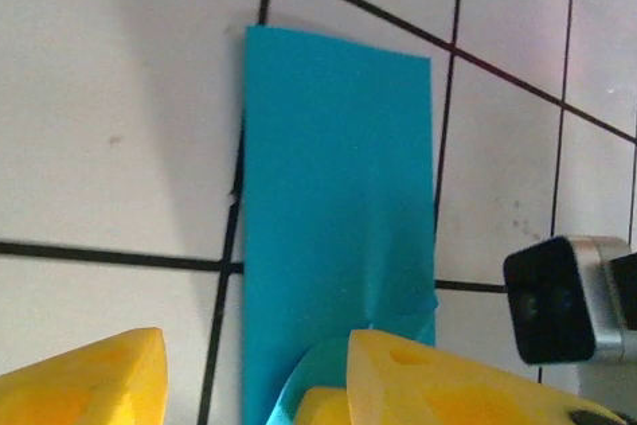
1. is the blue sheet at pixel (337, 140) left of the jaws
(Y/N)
N
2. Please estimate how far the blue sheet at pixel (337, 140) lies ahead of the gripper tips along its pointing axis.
4.1 inches
